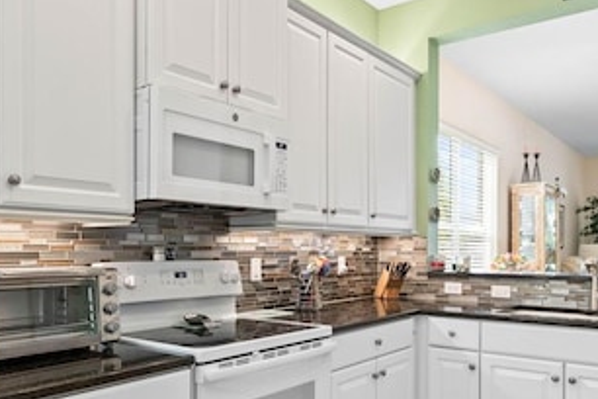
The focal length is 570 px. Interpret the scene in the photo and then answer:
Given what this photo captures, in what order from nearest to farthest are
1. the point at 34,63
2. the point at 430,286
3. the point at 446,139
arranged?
the point at 34,63
the point at 430,286
the point at 446,139

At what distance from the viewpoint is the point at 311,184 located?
293 centimetres

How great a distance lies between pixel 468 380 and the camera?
291cm

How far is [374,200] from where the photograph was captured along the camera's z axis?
3371 mm

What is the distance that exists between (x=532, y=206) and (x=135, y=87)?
5.09m

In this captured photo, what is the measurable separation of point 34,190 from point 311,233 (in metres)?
1.86

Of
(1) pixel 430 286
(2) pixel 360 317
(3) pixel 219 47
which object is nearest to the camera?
(3) pixel 219 47

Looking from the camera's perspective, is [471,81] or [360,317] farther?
[471,81]

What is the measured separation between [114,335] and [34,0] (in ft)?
3.47

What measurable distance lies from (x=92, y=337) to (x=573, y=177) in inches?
317

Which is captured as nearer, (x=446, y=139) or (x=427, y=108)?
(x=427, y=108)

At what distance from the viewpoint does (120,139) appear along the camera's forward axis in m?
1.99

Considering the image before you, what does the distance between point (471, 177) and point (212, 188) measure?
373cm

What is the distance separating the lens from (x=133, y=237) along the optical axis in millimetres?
2398

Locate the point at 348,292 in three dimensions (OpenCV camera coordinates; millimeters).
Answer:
(328, 613, 3634)

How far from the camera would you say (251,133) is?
239 centimetres

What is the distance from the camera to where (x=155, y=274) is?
7.63 ft

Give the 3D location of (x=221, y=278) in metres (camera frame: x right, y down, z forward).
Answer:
(-0.36, 0.38, 2.64)

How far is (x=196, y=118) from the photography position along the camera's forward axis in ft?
7.09

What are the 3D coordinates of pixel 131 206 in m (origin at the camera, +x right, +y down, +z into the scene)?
(-0.58, 0.03, 2.02)

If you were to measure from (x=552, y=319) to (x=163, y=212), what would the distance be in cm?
193

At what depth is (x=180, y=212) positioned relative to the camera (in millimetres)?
2621

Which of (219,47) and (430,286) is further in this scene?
(430,286)
